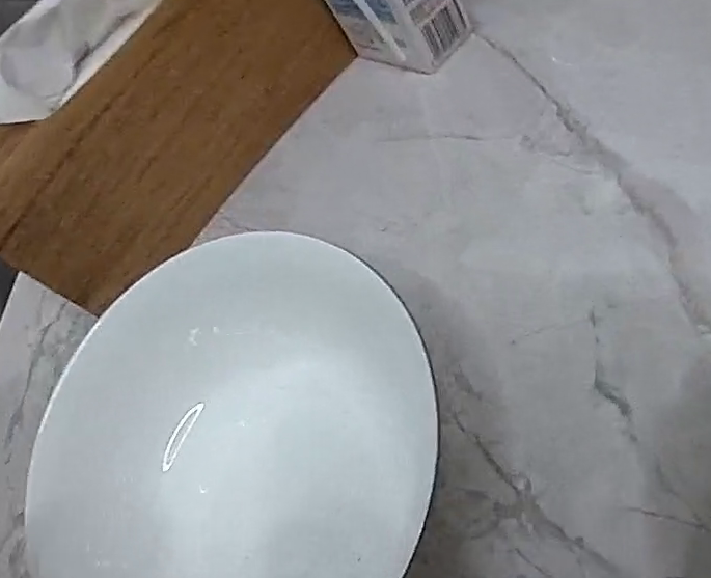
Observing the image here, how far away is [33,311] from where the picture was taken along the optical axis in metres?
0.361

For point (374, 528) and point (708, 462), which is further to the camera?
point (374, 528)

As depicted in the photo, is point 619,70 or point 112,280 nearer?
point 619,70

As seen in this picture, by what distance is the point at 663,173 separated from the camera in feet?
0.742

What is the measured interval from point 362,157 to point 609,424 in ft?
0.547

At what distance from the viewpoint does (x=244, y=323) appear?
0.750ft

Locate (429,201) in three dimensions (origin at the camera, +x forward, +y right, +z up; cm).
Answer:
(26.5, 3.0, 3.7)

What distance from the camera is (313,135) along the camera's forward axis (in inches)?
12.51

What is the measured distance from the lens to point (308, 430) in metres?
0.224

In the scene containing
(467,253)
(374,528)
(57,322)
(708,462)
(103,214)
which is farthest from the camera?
(57,322)

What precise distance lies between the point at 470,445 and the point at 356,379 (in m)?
0.045

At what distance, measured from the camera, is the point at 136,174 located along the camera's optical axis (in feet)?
0.922

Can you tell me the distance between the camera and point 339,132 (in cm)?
31.0

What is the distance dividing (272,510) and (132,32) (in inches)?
8.93

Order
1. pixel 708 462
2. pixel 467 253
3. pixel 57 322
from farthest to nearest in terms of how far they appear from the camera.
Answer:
pixel 57 322, pixel 467 253, pixel 708 462

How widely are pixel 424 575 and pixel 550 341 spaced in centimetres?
9.0

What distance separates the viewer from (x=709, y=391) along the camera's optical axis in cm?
18.0

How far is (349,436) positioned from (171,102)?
0.174 meters

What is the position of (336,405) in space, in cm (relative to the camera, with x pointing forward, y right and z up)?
(22.3, -0.7, -4.1)

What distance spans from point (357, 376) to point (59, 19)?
22.9 cm

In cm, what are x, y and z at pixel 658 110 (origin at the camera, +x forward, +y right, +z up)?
(24.2, 12.4, 8.2)

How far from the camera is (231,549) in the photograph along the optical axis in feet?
0.692

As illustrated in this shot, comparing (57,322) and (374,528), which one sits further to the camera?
(57,322)
